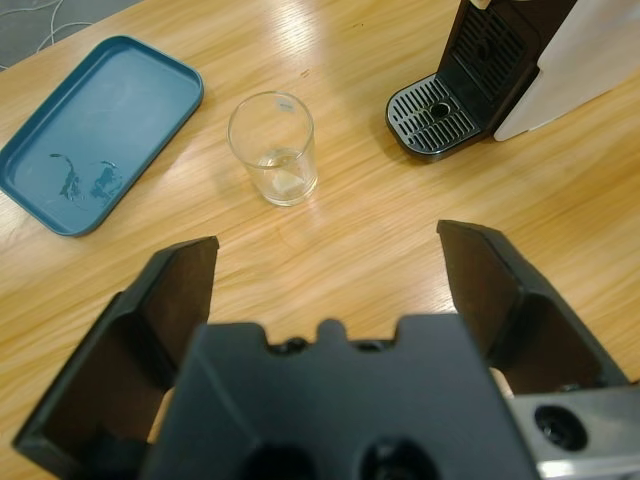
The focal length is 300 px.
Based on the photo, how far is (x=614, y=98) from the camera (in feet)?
1.076

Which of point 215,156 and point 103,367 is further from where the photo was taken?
point 215,156

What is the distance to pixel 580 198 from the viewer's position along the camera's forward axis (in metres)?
0.303

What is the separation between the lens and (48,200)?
13.07 inches

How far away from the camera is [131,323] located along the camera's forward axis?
0.234 ft

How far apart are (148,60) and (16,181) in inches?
8.46

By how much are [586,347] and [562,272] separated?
287mm

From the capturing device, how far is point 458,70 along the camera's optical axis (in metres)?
0.285

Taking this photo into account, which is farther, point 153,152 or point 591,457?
point 153,152

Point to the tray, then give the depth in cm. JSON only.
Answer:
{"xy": [59, 170], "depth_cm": 34.0}

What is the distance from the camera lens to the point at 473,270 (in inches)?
3.73

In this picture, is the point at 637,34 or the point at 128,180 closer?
the point at 637,34

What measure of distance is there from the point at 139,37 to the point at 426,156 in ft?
1.311

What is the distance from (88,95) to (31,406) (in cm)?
35.7

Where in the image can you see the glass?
(272, 149)

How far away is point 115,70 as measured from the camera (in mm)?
368

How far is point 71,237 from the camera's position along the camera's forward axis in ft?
1.051

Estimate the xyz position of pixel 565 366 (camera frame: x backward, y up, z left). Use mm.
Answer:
(-66, -24, -54)

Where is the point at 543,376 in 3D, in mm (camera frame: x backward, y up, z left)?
(-72, -29, -53)
